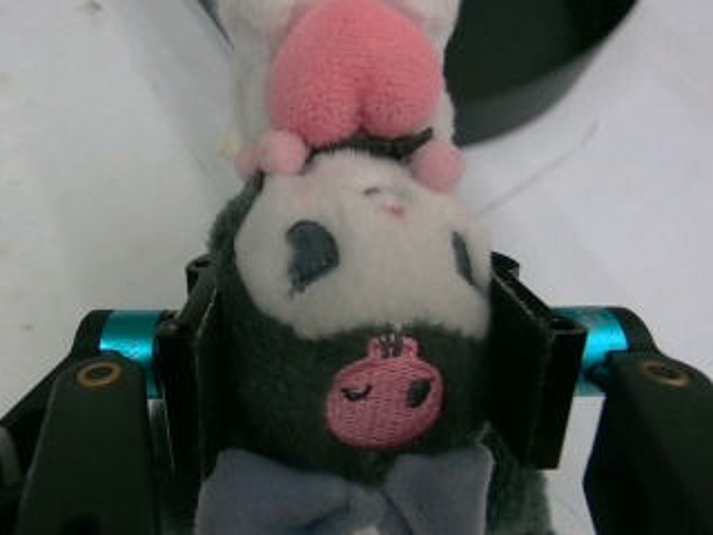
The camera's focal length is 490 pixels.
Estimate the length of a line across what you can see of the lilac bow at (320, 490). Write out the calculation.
True span ≈ 3.9 cm
Opposite edges: (201, 490), (486, 490)
Span in the image = 486 - 201 = 285 px
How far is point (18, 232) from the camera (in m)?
0.178
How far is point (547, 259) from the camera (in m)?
0.164
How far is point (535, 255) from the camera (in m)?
0.165
